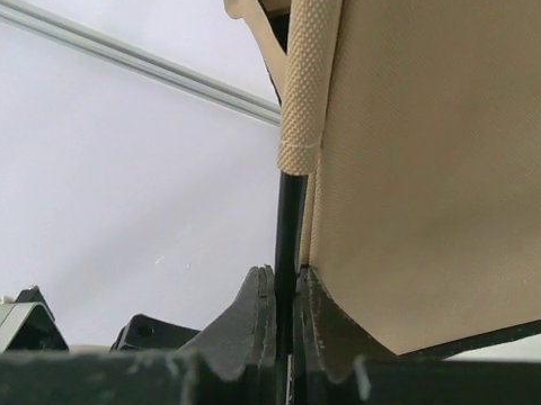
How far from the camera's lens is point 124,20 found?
0.718 metres

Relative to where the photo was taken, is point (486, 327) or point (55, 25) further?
point (55, 25)

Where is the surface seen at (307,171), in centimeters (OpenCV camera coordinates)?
(0.9, -0.7, 10.3)

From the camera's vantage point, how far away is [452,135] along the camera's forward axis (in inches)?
5.21

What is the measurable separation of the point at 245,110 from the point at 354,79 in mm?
785

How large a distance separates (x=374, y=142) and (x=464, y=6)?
0.132 ft

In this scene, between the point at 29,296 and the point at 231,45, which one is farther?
the point at 231,45

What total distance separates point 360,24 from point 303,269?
0.067 metres

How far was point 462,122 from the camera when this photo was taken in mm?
131

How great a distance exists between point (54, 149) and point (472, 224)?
0.675 meters

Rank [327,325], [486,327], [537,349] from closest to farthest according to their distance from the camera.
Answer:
1. [327,325]
2. [486,327]
3. [537,349]

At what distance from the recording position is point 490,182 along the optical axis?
14.8 centimetres

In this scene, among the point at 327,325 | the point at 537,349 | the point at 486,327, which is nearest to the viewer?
the point at 327,325

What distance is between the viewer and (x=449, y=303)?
0.174m

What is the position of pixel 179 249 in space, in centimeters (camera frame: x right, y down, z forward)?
(-15.2, 7.9, 74.5)

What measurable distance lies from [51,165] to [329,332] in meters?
0.691

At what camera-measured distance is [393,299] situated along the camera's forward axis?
0.162 metres

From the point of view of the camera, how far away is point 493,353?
0.406 metres

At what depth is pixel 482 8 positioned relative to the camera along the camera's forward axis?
11.3 centimetres

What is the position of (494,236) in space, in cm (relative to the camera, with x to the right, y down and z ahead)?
(8.4, 1.3, 16.1)

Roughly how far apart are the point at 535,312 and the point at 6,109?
0.726 m

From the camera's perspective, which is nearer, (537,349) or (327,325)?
(327,325)

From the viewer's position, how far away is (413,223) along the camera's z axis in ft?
0.476
